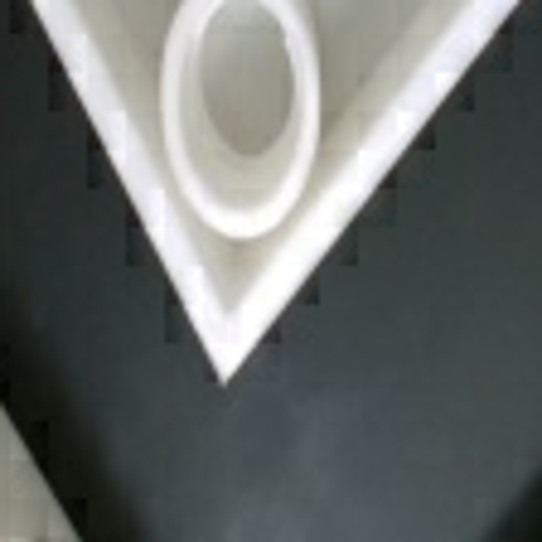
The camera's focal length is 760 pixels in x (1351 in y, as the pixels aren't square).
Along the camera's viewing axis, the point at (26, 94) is nineteen centimetres out.
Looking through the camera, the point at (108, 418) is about twenty centimetres away.
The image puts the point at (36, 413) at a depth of twenty centimetres.
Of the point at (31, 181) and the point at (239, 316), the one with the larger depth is the point at (31, 181).
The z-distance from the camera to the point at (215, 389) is twenty centimetres.
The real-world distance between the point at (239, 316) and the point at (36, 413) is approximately seven centimetres.
